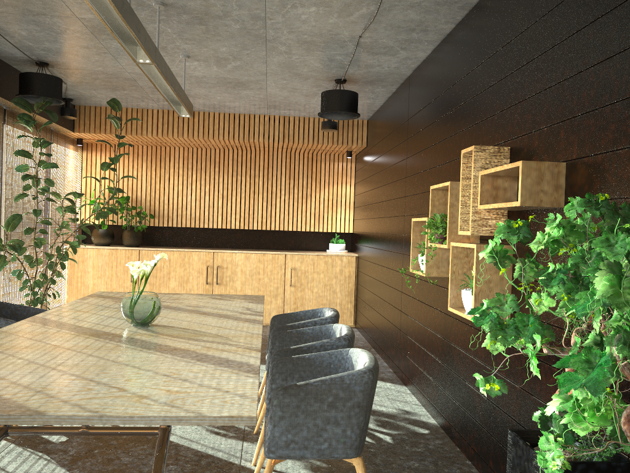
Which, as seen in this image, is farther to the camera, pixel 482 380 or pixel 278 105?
pixel 278 105

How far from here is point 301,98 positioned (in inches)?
298

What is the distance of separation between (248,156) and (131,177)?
3.02 m

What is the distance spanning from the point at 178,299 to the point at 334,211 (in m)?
4.94

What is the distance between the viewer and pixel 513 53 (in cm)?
356

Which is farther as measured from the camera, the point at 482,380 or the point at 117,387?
the point at 117,387

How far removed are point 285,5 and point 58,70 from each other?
11.7 feet

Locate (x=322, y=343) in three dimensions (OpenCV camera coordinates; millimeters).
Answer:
(55, 764, 3905)

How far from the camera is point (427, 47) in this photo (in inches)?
209

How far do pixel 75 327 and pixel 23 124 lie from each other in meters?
4.27

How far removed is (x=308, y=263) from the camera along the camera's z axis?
9.41 meters

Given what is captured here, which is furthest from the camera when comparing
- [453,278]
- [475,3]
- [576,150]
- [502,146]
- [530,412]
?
[475,3]

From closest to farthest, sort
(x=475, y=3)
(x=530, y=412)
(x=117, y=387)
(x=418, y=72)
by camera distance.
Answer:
(x=117, y=387), (x=530, y=412), (x=475, y=3), (x=418, y=72)

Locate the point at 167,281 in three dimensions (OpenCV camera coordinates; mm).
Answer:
(-2499, 753, 9215)

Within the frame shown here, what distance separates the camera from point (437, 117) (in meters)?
5.14

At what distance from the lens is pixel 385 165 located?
24.4ft

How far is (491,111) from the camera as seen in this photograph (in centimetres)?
388

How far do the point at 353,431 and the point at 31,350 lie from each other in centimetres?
193

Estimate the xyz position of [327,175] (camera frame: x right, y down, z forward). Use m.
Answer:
(0.23, -1.11, 10.01)

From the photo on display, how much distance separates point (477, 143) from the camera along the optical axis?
13.6 feet

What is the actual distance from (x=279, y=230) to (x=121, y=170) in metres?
3.01

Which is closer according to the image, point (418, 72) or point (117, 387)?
point (117, 387)

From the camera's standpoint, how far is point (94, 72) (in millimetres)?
6611
